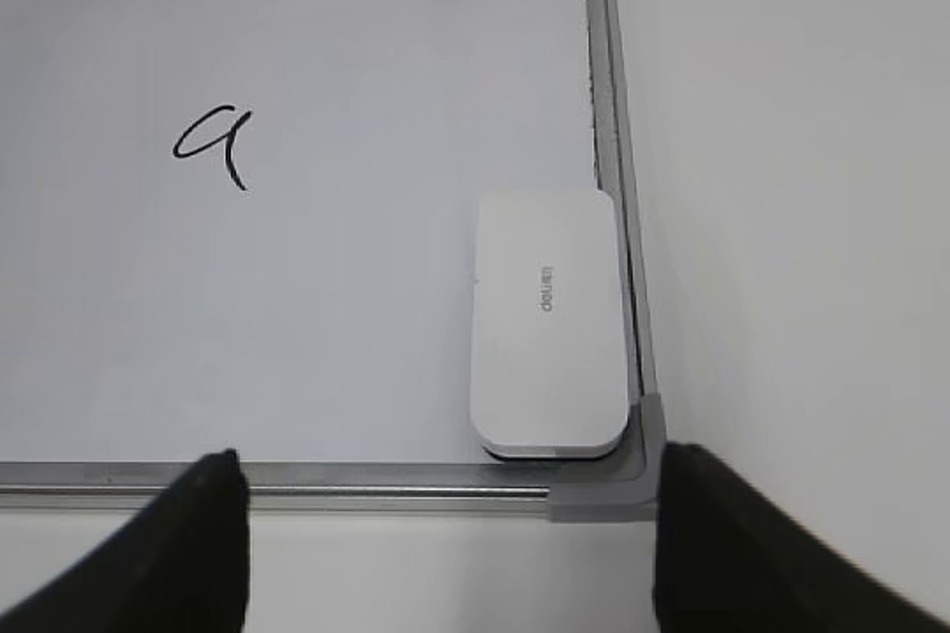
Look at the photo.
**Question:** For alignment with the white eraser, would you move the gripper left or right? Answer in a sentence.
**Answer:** I'd say right.

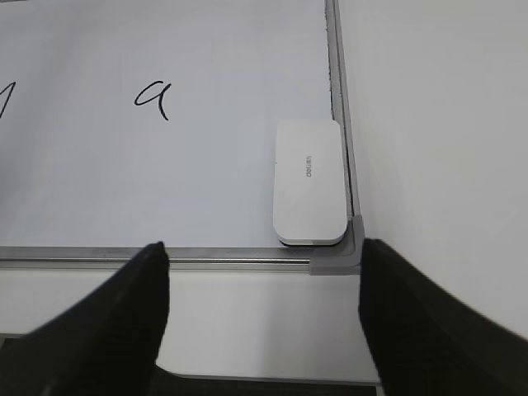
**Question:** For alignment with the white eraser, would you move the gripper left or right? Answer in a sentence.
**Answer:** I'd say right.

